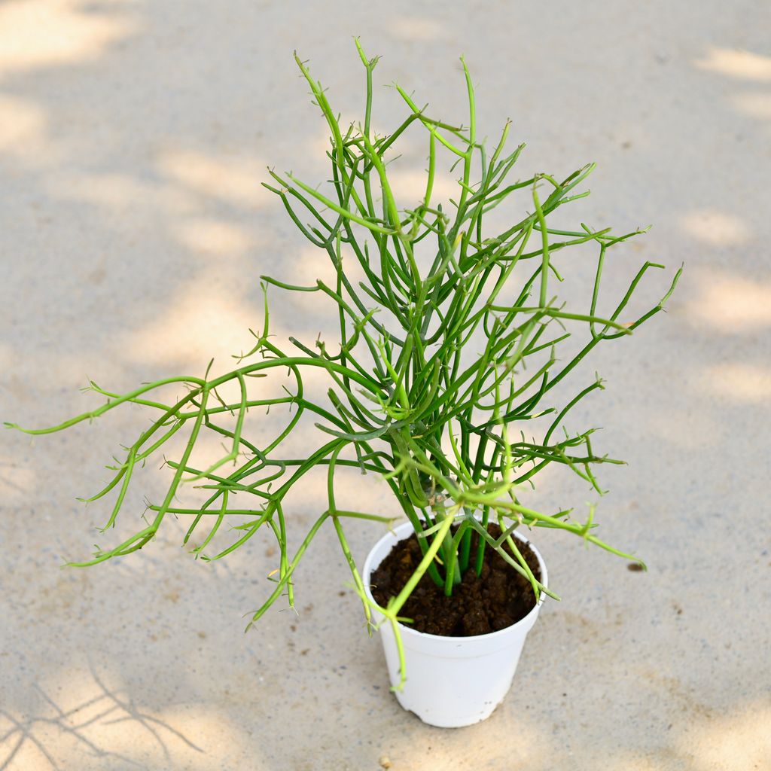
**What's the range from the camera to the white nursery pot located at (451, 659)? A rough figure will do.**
36 in

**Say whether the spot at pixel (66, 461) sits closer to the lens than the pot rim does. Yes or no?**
no

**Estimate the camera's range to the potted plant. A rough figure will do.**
33 in

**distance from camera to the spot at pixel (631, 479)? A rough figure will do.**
44 in

